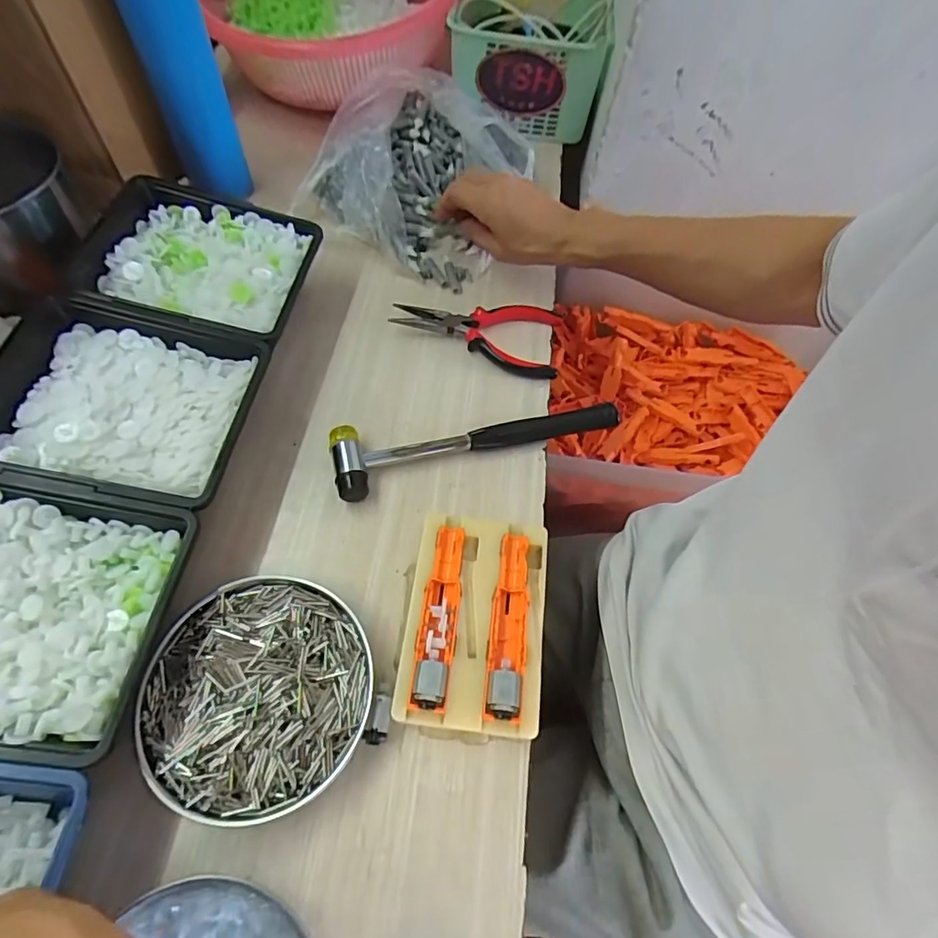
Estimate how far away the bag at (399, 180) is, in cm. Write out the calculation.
Edge pixels: (315, 158), (490, 263)
Physical span parallel to the image plane ~ 21.1 cm
Span in pixels = sqrt((490 - 315)**2 + (263 - 158)**2) = 204 px
Focal length ~ 530 px
Depth = focal length * physical span / span in pixels = 530 * 21.1 / 204 = 54.8 cm
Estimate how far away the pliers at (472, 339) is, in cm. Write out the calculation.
Edge pixels: (392, 306), (562, 321)
Physical span parallel to the image plane ~ 15.8 cm
Span in pixels = sqrt((562 - 392)**2 + (321 - 306)**2) = 171 px
Depth = focal length * physical span / span in pixels = 530 * 15.8 / 171 = 49.0 cm
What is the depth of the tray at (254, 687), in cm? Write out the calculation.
Edge pixels: (252, 577), (252, 826)
Physical span parallel to the image plane ~ 15.4 cm
Span in pixels = 826 - 577 = 249 px
Depth = focal length * physical span / span in pixels = 530 * 15.4 / 249 = 32.8 cm
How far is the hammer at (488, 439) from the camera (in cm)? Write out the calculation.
Edge pixels: (329, 449), (619, 422)
Physical span parallel to the image plane ~ 23.8 cm
Span in pixels = sqrt((619 - 329)**2 + (449 - 422)**2) = 291 px
Depth = focal length * physical span / span in pixels = 530 * 23.8 / 291 = 43.3 cm
